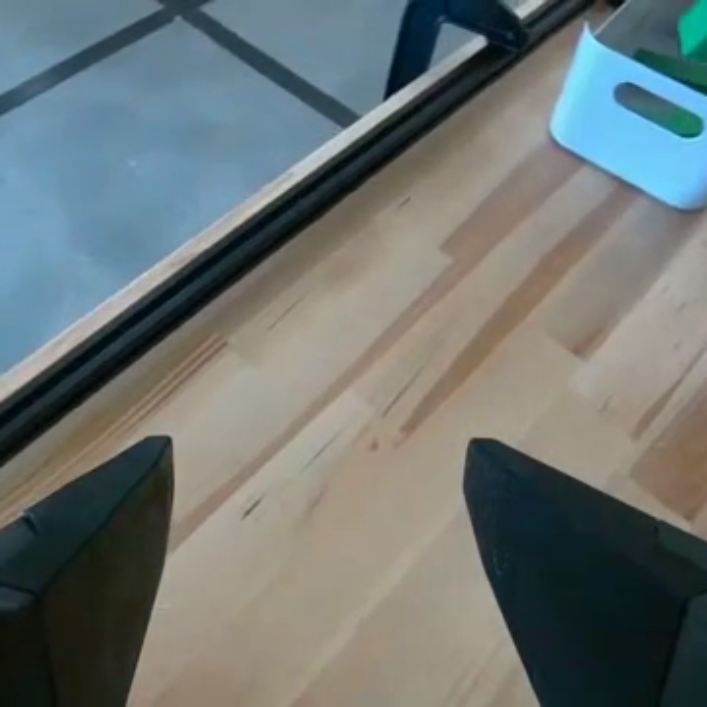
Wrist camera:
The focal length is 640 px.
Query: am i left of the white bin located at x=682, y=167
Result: yes
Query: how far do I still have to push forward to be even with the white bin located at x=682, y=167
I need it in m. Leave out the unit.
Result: 0.335
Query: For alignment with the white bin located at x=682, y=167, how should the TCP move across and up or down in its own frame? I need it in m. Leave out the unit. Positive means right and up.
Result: [0.256, 0.033]
